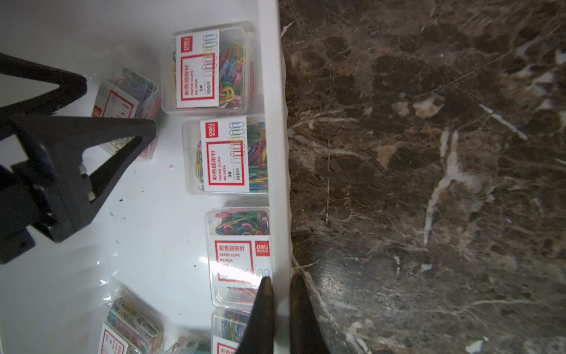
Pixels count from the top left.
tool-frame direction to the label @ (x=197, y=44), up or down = up
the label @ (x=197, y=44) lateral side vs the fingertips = left
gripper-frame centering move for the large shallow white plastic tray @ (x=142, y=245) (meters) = 0.134 to the left, 0.052 down
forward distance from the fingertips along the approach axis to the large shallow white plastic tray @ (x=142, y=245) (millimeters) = 78
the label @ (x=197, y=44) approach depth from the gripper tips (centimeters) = 9.3
